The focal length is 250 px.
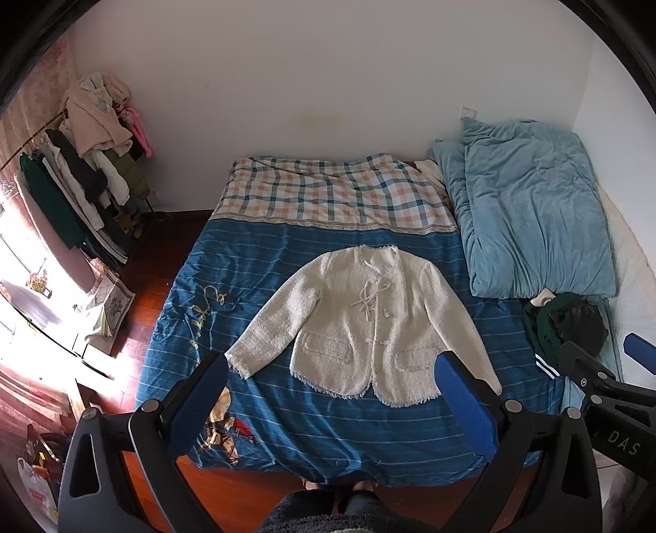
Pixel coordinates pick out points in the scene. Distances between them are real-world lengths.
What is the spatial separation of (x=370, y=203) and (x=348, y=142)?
1.338 ft

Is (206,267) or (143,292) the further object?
(143,292)

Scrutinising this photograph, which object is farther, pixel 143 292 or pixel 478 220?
pixel 143 292

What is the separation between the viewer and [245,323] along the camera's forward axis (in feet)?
2.521

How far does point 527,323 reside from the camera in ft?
2.289

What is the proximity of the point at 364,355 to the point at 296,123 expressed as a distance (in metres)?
1.141

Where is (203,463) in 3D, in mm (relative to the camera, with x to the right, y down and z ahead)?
(-373, 542, 514)

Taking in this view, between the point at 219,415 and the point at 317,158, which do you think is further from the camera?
the point at 317,158

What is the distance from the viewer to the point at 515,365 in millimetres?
641

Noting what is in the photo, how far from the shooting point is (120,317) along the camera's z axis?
1222 millimetres

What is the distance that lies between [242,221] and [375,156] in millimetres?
746

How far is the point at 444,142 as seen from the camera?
1042 millimetres

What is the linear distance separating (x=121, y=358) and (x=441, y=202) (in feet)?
6.491

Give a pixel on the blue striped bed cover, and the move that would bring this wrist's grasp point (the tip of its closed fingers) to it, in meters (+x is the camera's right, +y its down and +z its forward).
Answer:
(328, 434), offset (-0.006, 0.371, 0.430)

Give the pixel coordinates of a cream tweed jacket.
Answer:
(361, 323)

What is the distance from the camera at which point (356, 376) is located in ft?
2.188

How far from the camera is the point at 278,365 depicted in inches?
27.19

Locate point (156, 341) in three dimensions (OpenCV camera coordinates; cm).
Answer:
(-61.1, 22.1, 70.3)

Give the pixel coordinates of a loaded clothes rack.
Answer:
[82,176]

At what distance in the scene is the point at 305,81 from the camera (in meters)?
0.917
